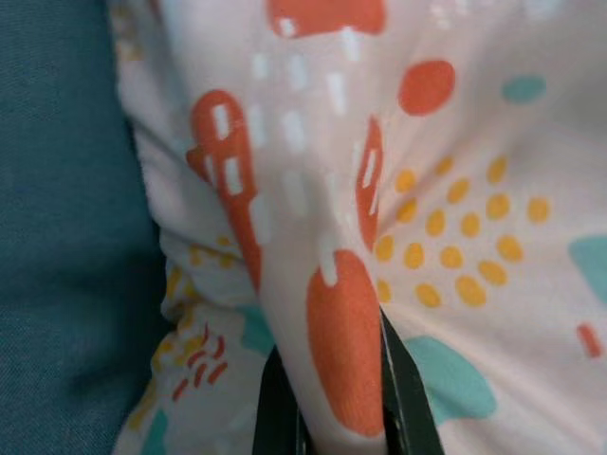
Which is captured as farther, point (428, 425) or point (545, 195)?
point (545, 195)

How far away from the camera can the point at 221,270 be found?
0.430 ft

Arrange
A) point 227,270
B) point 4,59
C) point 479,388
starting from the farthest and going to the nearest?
1. point 4,59
2. point 227,270
3. point 479,388

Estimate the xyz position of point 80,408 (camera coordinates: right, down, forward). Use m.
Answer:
(-0.100, 0.080, 0.169)

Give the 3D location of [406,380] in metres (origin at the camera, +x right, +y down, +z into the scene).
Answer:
(0.018, 0.029, 0.072)

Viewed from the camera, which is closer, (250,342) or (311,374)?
(311,374)

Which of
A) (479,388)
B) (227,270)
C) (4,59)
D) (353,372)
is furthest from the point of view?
(4,59)

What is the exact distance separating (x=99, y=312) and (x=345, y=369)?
169 mm

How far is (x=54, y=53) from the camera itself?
204mm

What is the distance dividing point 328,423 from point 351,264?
0.025 m

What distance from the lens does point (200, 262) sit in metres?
0.138

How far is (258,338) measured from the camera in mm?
110

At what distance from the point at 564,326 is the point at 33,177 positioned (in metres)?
0.212

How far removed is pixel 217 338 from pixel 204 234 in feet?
0.114

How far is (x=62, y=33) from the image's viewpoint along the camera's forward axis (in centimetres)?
21.2

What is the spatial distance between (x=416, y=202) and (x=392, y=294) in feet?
0.089

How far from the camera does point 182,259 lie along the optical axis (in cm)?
14.9

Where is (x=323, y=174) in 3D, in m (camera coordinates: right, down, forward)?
(0.003, -0.009, 0.067)

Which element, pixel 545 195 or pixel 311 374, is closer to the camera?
pixel 311 374

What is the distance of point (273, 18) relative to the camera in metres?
0.076

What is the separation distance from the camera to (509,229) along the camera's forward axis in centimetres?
10.8

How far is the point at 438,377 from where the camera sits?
0.096 meters

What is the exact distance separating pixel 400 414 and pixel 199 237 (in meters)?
0.091
